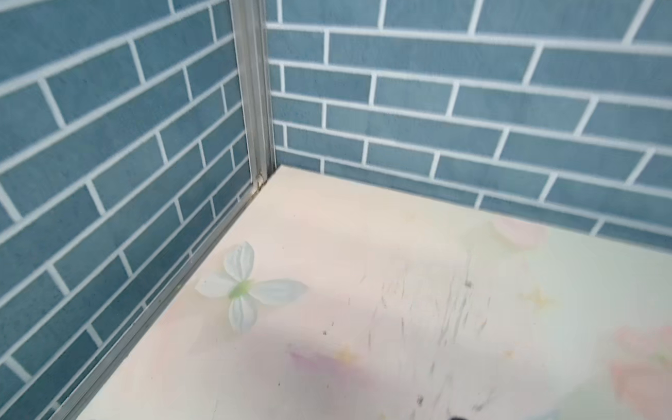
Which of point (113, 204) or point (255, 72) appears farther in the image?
point (255, 72)

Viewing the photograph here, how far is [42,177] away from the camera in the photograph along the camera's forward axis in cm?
23.3

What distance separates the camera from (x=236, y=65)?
453 millimetres

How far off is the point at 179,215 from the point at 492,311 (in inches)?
13.92

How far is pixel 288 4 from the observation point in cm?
43.2

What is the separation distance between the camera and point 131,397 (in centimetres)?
26.0

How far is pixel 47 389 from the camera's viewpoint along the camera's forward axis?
272mm

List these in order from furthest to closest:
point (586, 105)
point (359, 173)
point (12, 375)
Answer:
point (359, 173) > point (586, 105) > point (12, 375)

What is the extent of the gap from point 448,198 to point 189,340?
0.367 metres

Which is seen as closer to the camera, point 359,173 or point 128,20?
point 128,20

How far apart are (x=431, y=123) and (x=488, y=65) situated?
0.077m

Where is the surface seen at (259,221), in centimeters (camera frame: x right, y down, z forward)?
(-10.2, 1.5, 43.4)

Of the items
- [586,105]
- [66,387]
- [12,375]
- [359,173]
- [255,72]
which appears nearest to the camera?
[12,375]

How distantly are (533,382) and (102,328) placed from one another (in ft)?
1.326

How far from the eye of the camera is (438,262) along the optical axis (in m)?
0.400

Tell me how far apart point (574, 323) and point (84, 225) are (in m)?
0.455

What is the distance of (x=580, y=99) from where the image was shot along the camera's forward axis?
0.399 m

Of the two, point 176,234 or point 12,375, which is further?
point 176,234

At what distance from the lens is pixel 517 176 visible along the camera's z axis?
1.494 feet

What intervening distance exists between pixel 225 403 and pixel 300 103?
370 millimetres

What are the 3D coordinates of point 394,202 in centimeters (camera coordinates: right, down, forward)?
(7.0, -0.6, 46.8)

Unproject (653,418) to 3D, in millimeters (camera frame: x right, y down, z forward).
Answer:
(231, 145, 297)

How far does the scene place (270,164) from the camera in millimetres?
546
